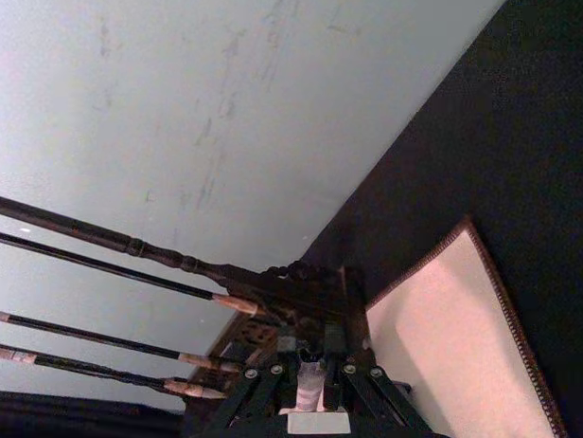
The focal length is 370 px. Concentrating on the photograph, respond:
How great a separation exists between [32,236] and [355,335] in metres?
0.465

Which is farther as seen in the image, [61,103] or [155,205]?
[155,205]

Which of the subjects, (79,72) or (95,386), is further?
(95,386)

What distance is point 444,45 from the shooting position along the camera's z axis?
0.322 m

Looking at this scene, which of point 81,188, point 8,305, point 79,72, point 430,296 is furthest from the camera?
point 8,305

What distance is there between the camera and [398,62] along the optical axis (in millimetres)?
335

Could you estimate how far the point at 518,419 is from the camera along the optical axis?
0.184 m

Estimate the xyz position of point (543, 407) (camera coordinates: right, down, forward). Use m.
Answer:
(0.119, 0.089, 0.173)

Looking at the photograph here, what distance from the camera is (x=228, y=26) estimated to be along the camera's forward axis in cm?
31.5

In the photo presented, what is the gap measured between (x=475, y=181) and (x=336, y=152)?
171mm

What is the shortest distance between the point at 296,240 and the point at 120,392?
0.748 meters

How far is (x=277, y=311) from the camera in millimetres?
298

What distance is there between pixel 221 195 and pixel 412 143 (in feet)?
0.752

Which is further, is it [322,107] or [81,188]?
[81,188]

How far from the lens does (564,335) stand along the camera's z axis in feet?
0.589

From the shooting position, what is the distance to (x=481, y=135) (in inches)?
10.71

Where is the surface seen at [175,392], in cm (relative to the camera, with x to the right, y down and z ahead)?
(-13.8, 20.5, 44.1)

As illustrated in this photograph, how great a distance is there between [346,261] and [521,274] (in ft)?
0.689

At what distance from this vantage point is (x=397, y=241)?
1.083 ft

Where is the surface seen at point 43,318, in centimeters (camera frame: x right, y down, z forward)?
(-45.5, 18.1, 67.9)

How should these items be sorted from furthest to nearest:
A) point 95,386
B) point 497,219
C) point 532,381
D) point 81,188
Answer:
point 95,386 > point 81,188 > point 497,219 > point 532,381

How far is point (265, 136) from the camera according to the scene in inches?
15.54

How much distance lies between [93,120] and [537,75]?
39.2cm
